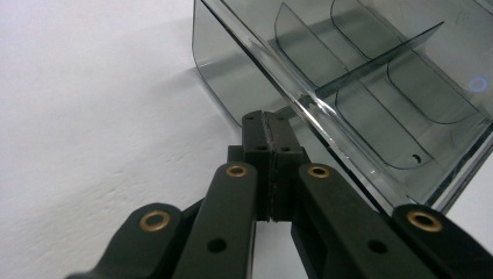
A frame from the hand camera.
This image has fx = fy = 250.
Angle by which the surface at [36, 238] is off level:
0 degrees
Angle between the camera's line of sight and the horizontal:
59 degrees
